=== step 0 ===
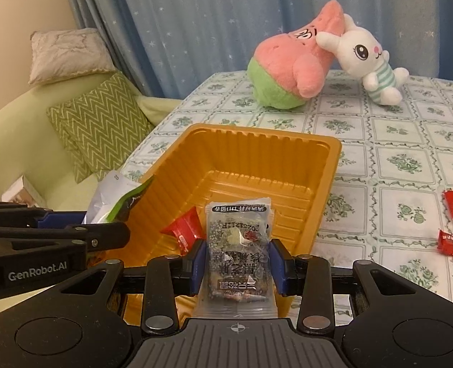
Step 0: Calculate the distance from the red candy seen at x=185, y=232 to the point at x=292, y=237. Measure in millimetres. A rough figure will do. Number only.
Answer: 116
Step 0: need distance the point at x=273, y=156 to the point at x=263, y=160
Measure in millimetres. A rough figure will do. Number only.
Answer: 17
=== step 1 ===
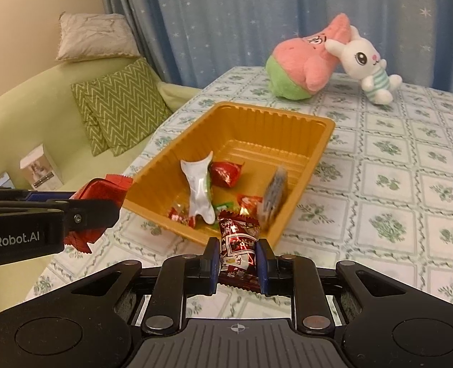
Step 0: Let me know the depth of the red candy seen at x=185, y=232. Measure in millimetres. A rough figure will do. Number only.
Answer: 280
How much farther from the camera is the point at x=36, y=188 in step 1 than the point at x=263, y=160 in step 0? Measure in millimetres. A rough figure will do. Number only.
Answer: 615
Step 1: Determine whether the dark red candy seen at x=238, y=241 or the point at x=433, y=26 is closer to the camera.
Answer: dark red candy seen at x=238, y=241
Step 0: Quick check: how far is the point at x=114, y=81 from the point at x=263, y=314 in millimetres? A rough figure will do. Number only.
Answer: 1232
